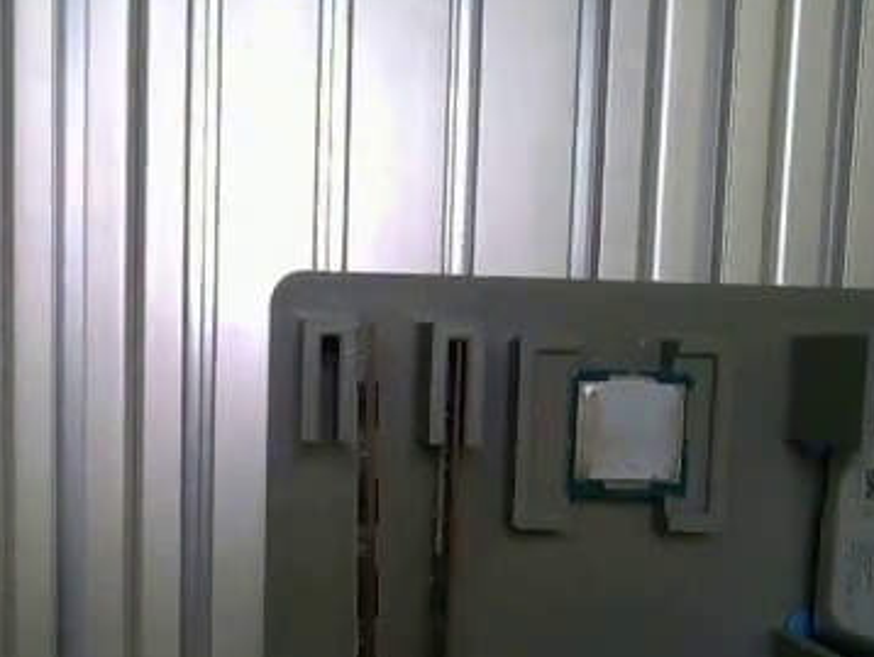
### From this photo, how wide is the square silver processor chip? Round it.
Approx. 3cm.

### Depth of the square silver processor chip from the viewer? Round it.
Approx. 28cm.

